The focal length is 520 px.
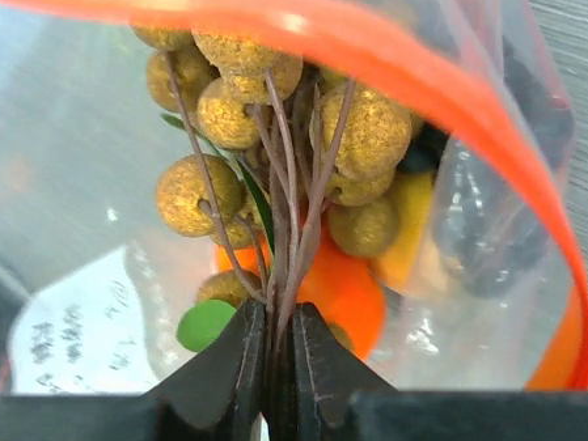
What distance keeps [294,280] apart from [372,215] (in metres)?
0.059

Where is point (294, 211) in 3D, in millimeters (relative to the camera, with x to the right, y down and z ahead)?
(0, -2, 132)

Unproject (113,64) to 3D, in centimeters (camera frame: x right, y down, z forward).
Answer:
(-14.1, -12.1, 40.5)

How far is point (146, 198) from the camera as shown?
15.00 inches

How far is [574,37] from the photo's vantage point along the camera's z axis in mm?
256

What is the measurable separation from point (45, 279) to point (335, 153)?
0.376 meters

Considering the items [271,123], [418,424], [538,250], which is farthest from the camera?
[538,250]

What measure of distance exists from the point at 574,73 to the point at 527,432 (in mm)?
267

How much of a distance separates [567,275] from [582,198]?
3.8 cm

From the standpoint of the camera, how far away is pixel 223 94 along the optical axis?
0.472ft

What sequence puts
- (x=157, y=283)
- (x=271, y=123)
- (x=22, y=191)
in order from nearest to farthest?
(x=271, y=123), (x=157, y=283), (x=22, y=191)

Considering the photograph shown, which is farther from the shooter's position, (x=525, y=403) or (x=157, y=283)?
(x=157, y=283)

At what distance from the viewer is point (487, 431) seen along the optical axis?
32 millimetres

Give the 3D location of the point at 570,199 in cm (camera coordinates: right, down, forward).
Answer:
(13.4, -1.0, 25.2)

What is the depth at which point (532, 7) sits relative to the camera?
265 mm

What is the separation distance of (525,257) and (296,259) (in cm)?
17.0

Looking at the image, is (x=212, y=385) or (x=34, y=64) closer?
(x=212, y=385)

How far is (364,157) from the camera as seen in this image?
5.58 inches

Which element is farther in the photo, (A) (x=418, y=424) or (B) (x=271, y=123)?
(B) (x=271, y=123)

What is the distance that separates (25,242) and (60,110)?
12.0 cm

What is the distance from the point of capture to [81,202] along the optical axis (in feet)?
1.359

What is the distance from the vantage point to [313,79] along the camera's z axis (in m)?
0.145

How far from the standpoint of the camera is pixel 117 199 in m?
0.395
